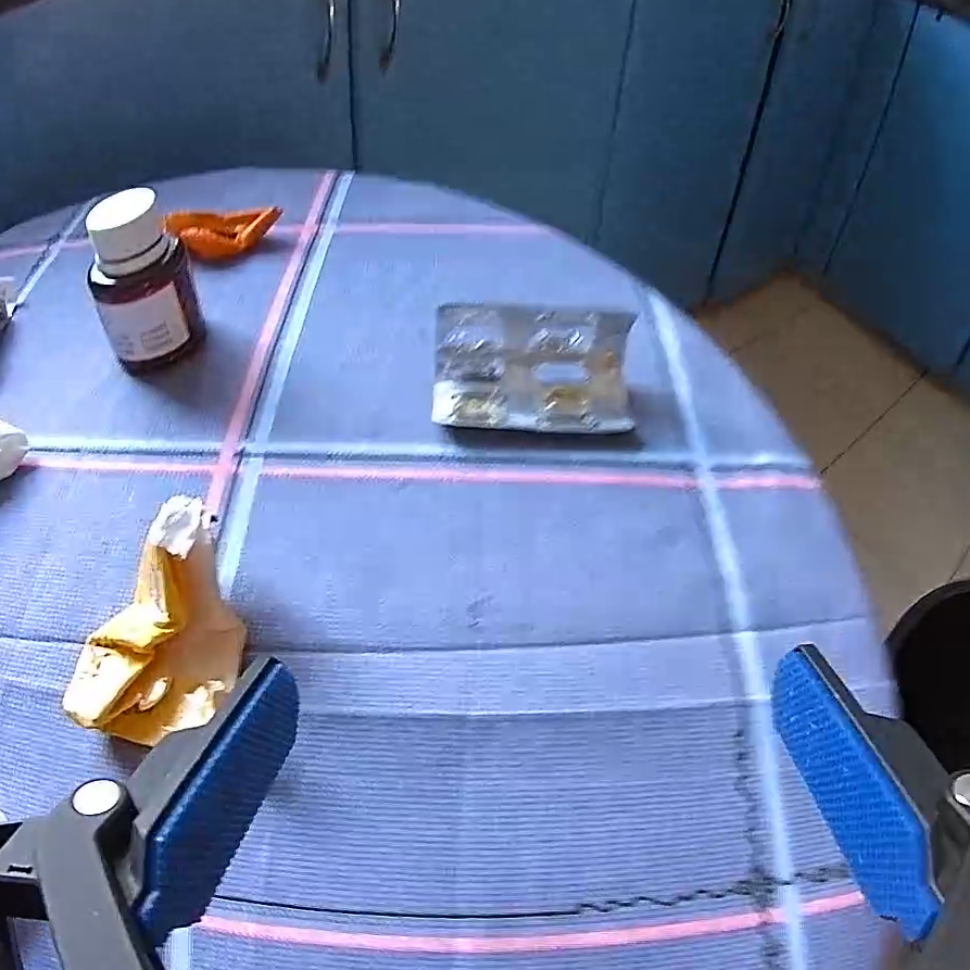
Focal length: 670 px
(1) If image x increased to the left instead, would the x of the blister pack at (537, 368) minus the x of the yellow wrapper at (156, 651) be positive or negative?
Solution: negative
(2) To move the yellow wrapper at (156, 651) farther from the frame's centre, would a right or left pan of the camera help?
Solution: right
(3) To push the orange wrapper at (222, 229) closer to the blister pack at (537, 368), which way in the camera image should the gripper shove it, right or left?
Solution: right
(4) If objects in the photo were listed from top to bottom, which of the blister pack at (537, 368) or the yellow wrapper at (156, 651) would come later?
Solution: the yellow wrapper
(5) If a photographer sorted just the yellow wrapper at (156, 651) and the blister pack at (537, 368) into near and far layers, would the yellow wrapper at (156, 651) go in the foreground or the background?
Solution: the foreground
